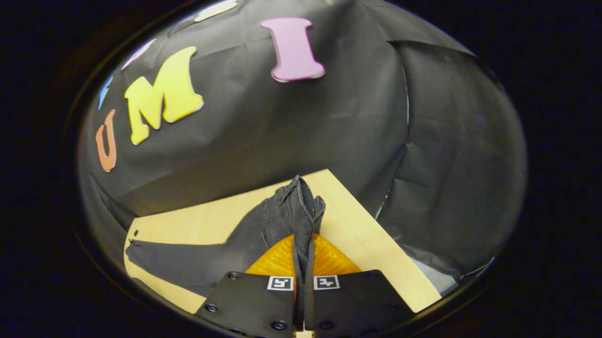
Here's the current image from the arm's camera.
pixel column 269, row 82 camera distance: 348 millimetres
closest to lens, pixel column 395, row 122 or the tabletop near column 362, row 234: the tabletop near column 362, row 234
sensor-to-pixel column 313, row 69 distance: 352 millimetres
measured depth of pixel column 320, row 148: 509 millimetres
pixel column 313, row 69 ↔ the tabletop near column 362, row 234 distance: 521 millimetres
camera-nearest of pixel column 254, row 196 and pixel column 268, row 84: pixel column 268, row 84
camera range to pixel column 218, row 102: 335 millimetres
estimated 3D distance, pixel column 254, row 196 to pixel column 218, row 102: 361 millimetres
